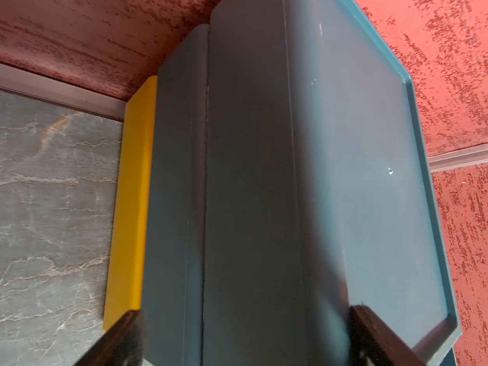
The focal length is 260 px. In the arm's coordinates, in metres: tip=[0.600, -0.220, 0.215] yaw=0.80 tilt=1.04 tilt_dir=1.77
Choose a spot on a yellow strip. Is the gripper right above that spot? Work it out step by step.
Yellow strip: at (133, 184)
Going straight down, the gripper lands at: (89, 289)
Offset right in the picture ≈ 0.005 m
Offset up in the picture ≈ 0.079 m
Picture right, in the arm's axes = (cos(yaw), sin(yaw)) = (cos(0.80), sin(0.80)) = (0.697, 0.717)
Picture up, in the arm's axes = (-sin(yaw), cos(yaw)) = (-0.717, 0.697)
Move = offset right * picture right + offset up * picture up = 0.005 * (0.697, 0.717) + 0.079 * (-0.717, 0.697) = (-0.053, 0.059) m
Goal = tip + move = (0.600, -0.220) + (-0.053, 0.059) = (0.547, -0.161) m
Length of the move = sqrt((-0.053)^2 + 0.059^2) = 0.079 m
Lined up (within 0.02 m)? 0.079 >= 0.02, so no
